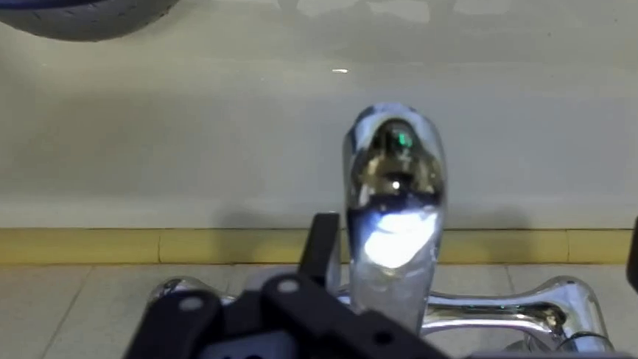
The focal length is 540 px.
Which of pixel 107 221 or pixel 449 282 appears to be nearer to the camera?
pixel 449 282

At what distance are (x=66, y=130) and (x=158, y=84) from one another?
0.295 ft

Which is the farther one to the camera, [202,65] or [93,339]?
[202,65]

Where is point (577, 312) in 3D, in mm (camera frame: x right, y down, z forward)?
(133, 68, 265)

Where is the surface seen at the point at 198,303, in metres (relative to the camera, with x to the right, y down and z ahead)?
(-0.023, 0.024, 0.110)

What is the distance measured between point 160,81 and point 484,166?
1.040ft

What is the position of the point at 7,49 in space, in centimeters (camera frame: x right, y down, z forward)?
(-27.3, -11.5, 51.4)

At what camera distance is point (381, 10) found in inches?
19.20

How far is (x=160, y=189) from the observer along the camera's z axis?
0.46 meters

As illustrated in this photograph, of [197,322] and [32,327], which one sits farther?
[32,327]

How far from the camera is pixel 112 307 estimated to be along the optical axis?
417mm

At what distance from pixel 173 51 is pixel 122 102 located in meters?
0.07

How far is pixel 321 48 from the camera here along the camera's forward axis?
51.3 centimetres

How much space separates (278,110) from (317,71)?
0.05 meters

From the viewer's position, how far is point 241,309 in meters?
0.12

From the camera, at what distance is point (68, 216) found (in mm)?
452

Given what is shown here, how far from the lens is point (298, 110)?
528 millimetres

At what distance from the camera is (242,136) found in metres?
0.50

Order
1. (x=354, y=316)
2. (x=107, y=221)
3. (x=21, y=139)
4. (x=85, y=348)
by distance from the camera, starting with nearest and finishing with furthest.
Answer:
(x=354, y=316), (x=85, y=348), (x=107, y=221), (x=21, y=139)

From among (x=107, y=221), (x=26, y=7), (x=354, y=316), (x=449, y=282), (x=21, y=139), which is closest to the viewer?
(x=354, y=316)

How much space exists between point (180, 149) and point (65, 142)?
0.10 m

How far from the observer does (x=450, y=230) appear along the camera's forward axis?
443 mm

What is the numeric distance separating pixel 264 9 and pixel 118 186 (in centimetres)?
19.8
